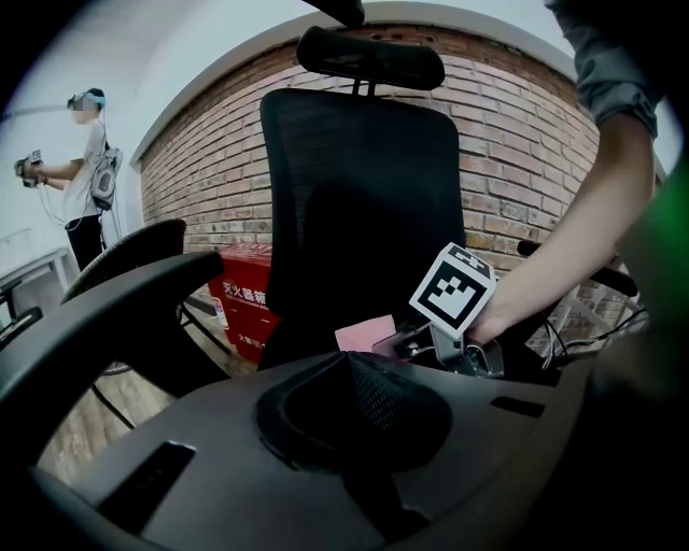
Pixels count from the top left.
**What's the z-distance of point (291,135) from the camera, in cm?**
Approximately 28.2 centimeters.

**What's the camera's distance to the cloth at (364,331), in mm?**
Approximately 271 millimeters.

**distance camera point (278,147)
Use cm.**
Approximately 27.9 centimeters.

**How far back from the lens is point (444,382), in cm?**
Approximately 6.1 centimeters.

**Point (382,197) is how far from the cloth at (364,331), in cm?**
Approximately 27.4 centimeters.

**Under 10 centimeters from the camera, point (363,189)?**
No.

